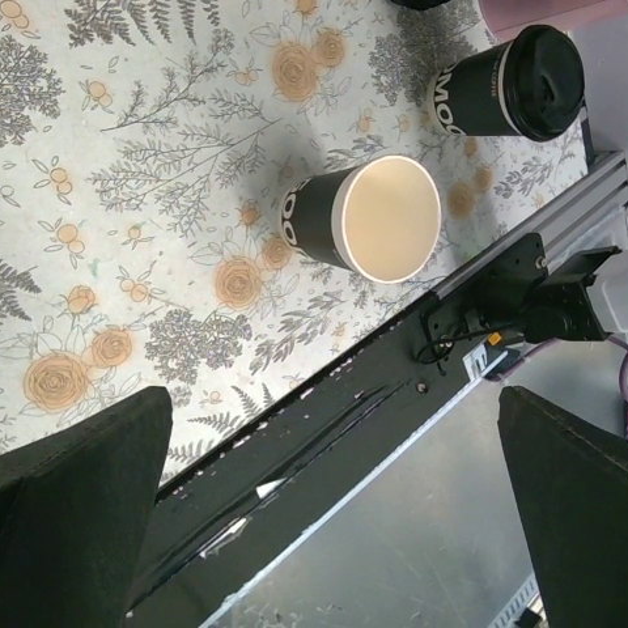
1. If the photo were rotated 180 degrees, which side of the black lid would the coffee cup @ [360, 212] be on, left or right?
right
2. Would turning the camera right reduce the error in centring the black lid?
yes
